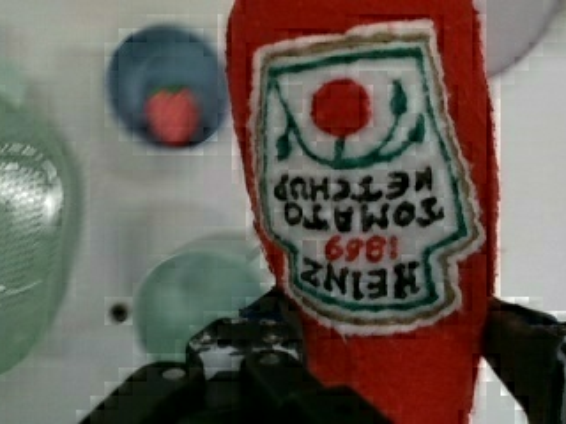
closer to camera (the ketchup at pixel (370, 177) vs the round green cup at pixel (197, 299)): The ketchup
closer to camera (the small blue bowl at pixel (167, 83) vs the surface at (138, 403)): The surface at (138, 403)
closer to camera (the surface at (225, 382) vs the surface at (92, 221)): The surface at (225, 382)
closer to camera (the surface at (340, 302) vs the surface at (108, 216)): The surface at (340, 302)
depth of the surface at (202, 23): 49cm
